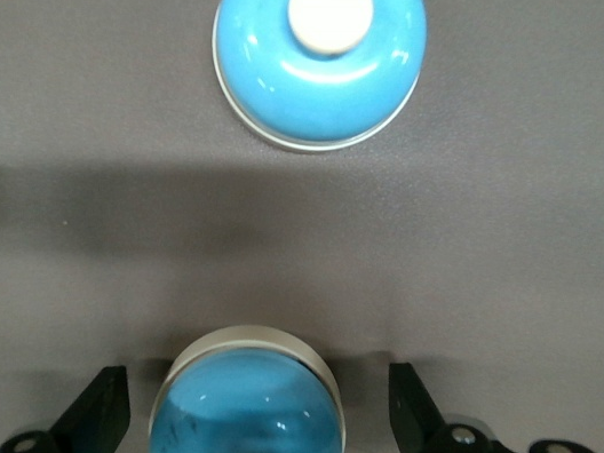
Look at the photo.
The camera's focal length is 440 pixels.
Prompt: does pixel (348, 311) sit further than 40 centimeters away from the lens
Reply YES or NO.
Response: NO.

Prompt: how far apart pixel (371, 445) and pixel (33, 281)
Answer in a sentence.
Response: In the real scene, pixel (371, 445) and pixel (33, 281) are separated by 13.1 centimeters, point to point.

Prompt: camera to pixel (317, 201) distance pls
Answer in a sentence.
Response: Pixel (317, 201) is at a depth of 15.0 centimeters.

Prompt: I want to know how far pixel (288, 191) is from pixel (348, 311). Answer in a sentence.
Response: Pixel (288, 191) and pixel (348, 311) sit about 4.6 centimeters from each other.

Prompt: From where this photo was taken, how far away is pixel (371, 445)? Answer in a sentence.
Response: Seen from the camera, pixel (371, 445) lies at a depth of 16.1 centimeters.

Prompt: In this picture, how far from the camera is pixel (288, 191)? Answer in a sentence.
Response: Pixel (288, 191) sits 14.9 centimeters from the camera.

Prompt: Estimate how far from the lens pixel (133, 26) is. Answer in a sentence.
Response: In camera coordinates, pixel (133, 26) has a depth of 14.0 centimeters.

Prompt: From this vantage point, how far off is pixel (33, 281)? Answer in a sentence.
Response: Along the camera's viewing axis, pixel (33, 281) is 14.8 centimeters out.

